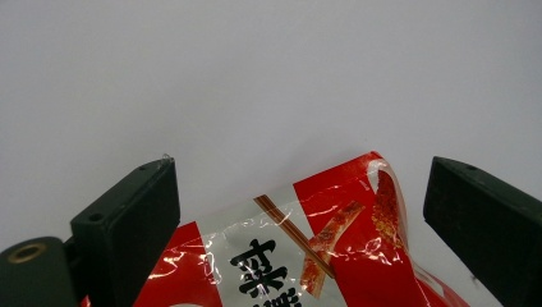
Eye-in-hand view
Prompt: Need depth of pixel (226, 64) from the camera. [centimeters] Number only.
Response: 28.9

Prompt: Need depth of pixel (242, 86) from the camera. [centimeters] Number only.
Response: 27.4

Prompt: Need depth of pixel (255, 58) from the camera. [centimeters] Number only.
Response: 30.7

Prompt: Need depth of pixel (36, 97) from the camera. [centimeters] Number only.
Response: 20.2

Prompt: Need depth of pixel (354, 46) from the camera. [centimeters] Number only.
Response: 30.1

